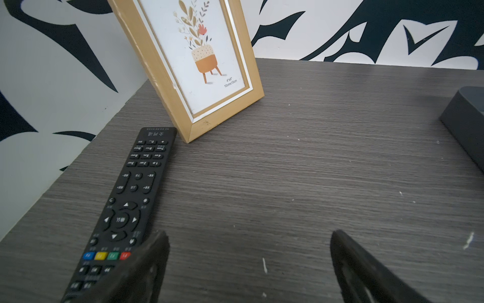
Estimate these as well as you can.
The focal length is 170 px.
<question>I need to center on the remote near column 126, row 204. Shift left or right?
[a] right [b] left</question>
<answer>b</answer>
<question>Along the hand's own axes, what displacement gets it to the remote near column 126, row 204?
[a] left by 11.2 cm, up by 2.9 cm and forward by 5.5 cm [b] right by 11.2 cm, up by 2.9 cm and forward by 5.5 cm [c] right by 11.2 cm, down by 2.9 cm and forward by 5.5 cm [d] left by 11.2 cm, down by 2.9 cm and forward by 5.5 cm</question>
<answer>d</answer>
